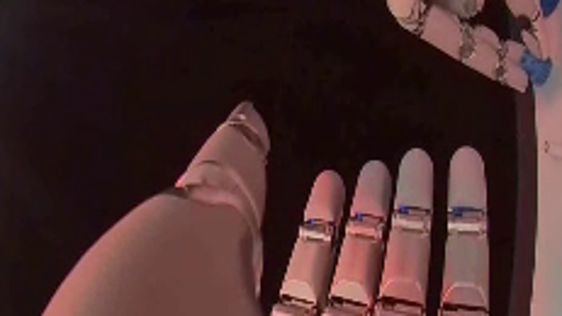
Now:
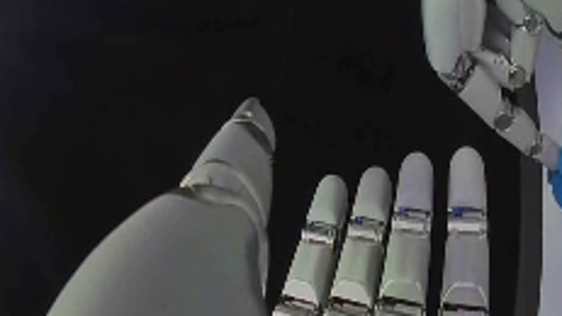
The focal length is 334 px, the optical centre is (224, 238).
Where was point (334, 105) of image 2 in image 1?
[336, 90]
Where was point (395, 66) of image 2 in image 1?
[396, 52]
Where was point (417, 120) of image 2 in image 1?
[418, 105]
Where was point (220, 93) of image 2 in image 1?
[220, 79]
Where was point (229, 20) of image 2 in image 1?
[233, 7]
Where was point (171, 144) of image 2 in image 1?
[176, 130]
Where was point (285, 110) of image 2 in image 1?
[283, 100]
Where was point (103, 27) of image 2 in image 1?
[108, 16]
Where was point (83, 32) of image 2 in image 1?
[89, 21]
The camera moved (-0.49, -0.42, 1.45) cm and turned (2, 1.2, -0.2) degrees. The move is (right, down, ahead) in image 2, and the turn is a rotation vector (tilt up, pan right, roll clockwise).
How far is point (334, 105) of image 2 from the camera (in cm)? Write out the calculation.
In image 1: (336, 90)
Lens distortion: too large to triangulate
Estimated depth ≈ 56.8 cm
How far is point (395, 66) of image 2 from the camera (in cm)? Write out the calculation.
In image 1: (396, 52)
Lens distortion: too large to triangulate
Estimated depth ≈ 55.1 cm
